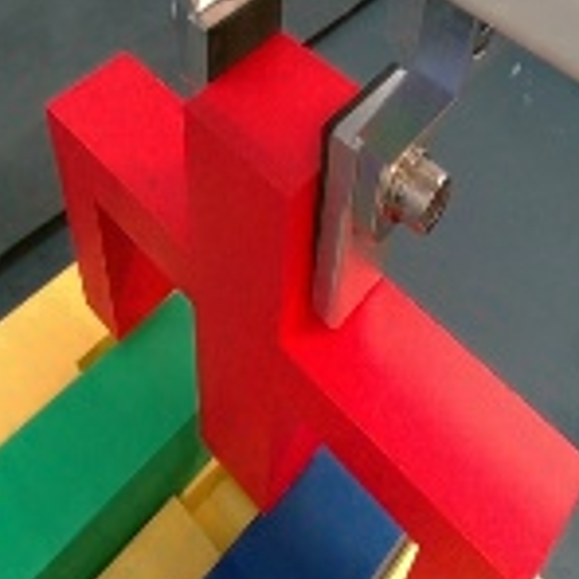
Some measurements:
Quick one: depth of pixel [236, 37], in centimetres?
13.4 cm
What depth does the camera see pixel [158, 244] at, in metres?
0.162 m
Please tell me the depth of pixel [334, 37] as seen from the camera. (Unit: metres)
0.496 m
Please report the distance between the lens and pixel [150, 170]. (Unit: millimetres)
166 mm
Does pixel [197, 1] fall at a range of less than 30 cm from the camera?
Yes
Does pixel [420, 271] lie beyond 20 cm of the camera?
Yes
